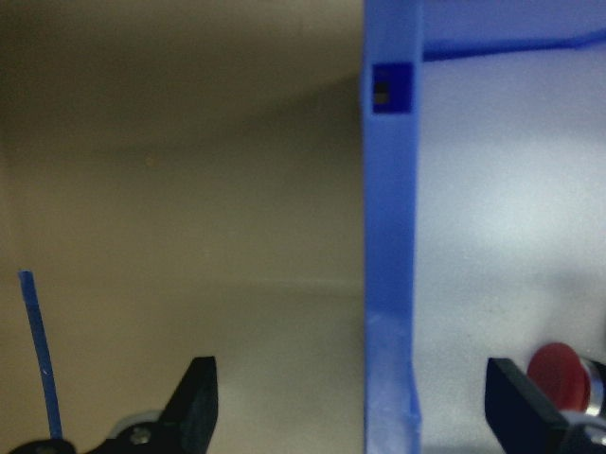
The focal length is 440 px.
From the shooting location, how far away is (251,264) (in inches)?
9.99

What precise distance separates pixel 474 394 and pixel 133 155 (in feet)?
0.756

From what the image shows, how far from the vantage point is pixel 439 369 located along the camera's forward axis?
9.37 inches

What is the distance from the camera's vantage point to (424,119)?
0.209m

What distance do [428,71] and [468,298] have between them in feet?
0.377

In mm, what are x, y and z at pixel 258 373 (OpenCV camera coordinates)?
(-30, 90, 271)

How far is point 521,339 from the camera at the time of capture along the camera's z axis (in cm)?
22.8

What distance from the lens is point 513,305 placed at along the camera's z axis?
224 millimetres

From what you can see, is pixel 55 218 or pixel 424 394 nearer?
pixel 424 394

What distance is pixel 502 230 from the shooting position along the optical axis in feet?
0.706

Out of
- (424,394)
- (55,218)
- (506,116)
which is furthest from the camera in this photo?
(55,218)

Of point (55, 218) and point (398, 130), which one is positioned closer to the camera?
point (398, 130)

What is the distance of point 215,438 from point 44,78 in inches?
9.57

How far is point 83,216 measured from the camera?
0.858 ft

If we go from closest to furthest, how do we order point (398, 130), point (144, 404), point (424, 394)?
point (398, 130), point (424, 394), point (144, 404)

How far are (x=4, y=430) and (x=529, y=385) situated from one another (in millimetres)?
357

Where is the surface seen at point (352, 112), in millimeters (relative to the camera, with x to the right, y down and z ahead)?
(23, -59, 224)

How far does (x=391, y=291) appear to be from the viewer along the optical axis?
104mm

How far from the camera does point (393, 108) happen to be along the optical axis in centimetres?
9.4

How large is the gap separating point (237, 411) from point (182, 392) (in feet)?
0.583

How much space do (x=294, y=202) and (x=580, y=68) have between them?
14.9 centimetres

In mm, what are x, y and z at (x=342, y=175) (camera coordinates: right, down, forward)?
(19, -28, 233)

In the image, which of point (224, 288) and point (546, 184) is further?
point (224, 288)
